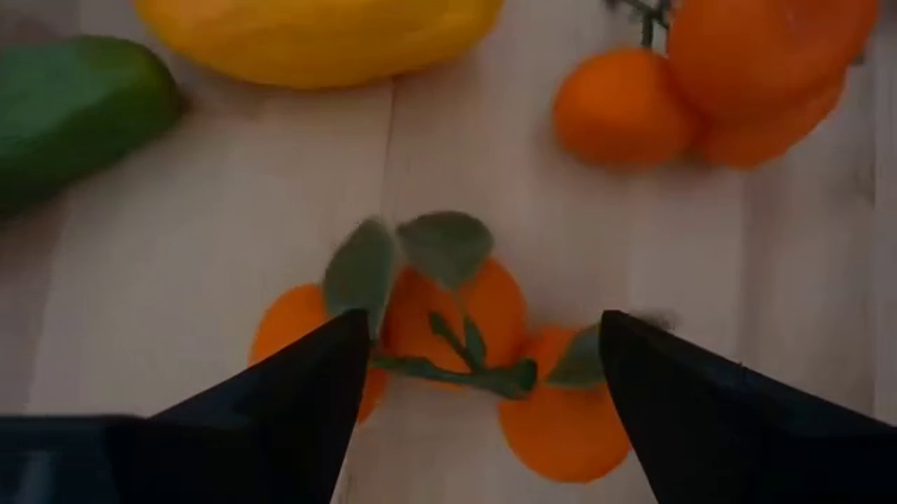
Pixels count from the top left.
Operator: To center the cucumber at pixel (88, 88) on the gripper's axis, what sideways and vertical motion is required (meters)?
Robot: 0.119 meters to the left, then 0.057 meters up
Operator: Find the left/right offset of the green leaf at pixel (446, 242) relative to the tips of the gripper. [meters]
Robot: 0.012 meters to the left
